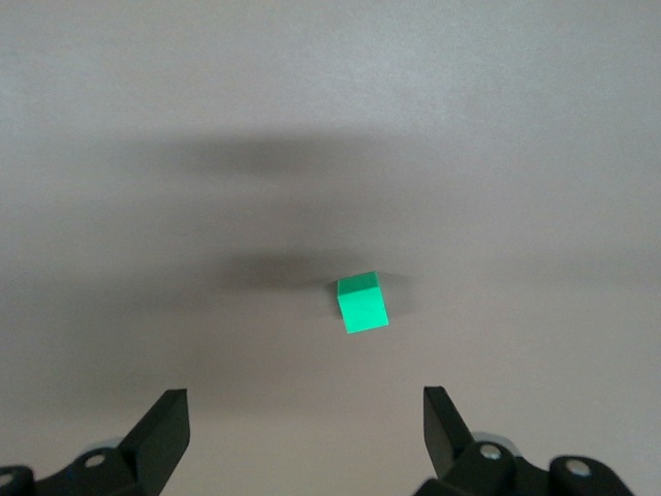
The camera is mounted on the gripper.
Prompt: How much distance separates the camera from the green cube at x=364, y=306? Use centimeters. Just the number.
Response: 32.9

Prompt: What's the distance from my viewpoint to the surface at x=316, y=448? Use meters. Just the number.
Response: 0.420

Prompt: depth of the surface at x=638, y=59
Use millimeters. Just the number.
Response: 296

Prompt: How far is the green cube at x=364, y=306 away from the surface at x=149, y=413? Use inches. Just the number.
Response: 8.6

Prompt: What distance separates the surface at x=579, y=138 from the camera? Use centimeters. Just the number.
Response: 31.5

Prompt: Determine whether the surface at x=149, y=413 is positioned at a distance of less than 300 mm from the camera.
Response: Yes.

